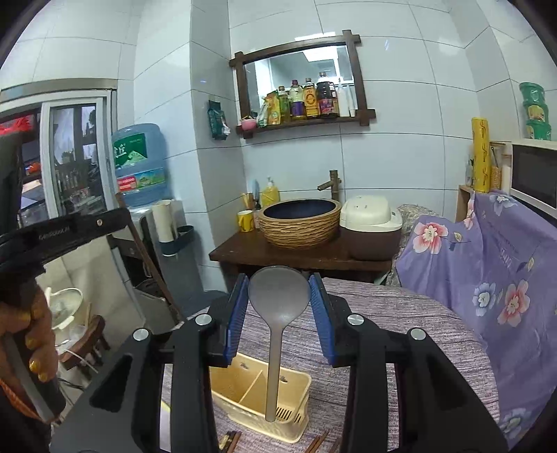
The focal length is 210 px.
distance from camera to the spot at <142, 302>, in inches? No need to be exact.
38 in.
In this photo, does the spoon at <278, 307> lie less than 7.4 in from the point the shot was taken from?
Yes.
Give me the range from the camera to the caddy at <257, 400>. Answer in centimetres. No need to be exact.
22 cm.
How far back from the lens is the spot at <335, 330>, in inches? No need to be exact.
3 in.
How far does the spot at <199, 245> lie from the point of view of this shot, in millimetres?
1056 mm.
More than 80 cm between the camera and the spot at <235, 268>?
Yes.
